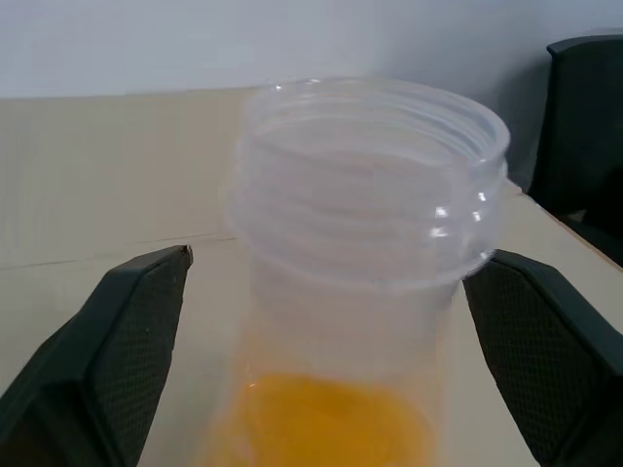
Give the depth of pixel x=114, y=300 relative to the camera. 65 millimeters
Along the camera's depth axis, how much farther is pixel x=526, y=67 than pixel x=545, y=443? 771 millimeters
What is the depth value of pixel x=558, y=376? 64 millimeters
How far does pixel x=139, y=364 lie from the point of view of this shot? 68 millimeters
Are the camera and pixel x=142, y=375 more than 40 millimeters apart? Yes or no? Yes
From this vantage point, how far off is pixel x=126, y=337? 63 millimeters
